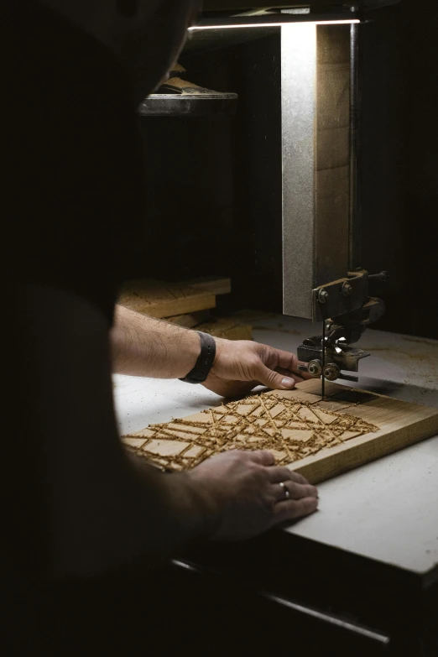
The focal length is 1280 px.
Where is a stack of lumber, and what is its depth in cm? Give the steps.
Position in the image: (185, 305)
Edge pixels: (125, 289), (251, 327)
Size in the image = sqrt((251 - 125)^2 + (327 - 289)^2) = 132 px
True size: about 26.2 cm
Distance from the camera = focal length * true size / size in the image = 1280 * 26.2 / 132 = 254.1 cm
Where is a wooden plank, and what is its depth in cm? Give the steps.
Position in the image: (164, 298)
Edge pixels: (120, 296), (215, 301)
Size in the image = sqrt((215 - 120)^2 + (301 - 296)^2) = 95 px
True size: about 18.9 cm
Distance from the camera = focal length * true size / size in the image = 1280 * 18.9 / 95 = 254.7 cm
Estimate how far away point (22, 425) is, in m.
1.309
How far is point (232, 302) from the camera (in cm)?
300.9
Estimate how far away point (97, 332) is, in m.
1.342
